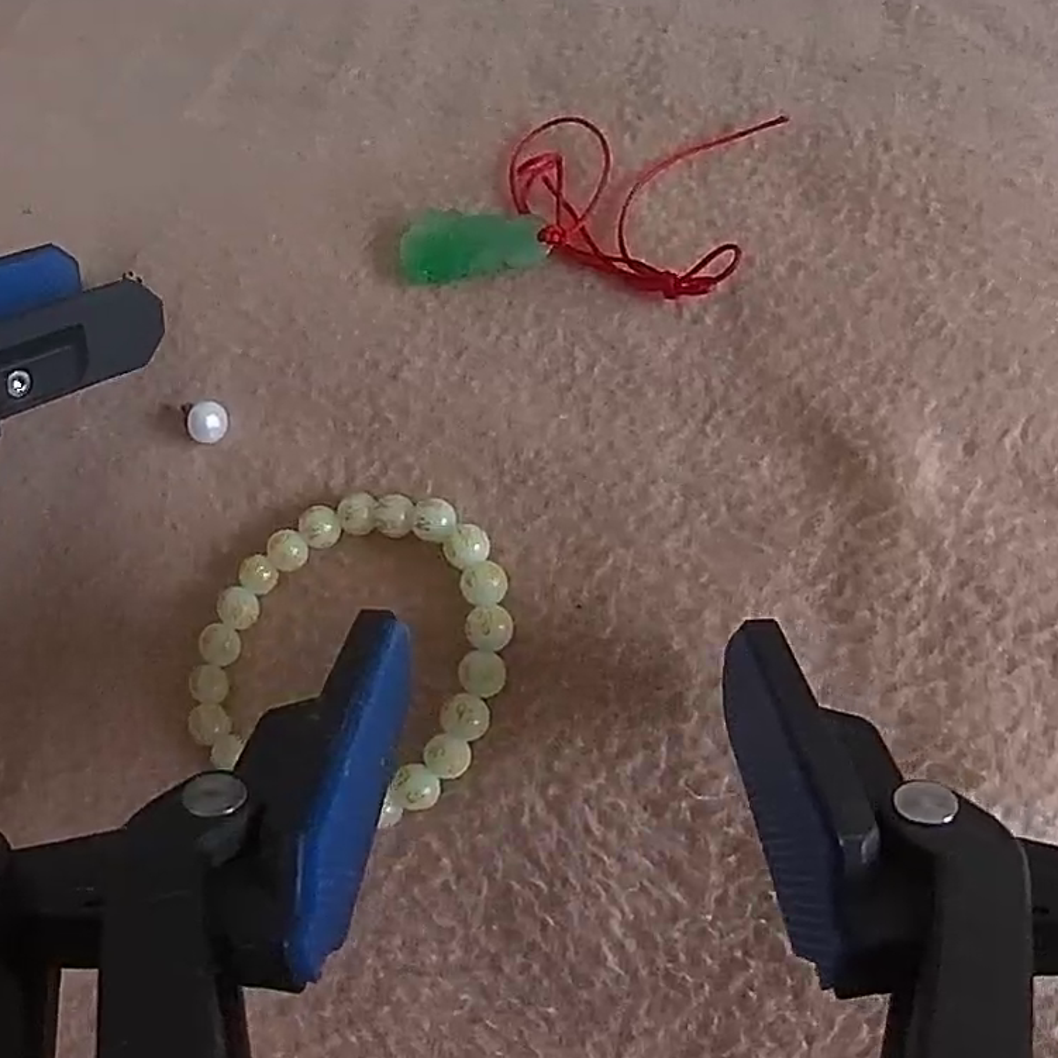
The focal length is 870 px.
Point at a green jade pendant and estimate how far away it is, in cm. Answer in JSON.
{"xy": [469, 245], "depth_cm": 17.5}
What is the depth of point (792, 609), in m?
0.135
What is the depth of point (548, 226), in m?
0.172
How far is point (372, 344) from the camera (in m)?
0.171
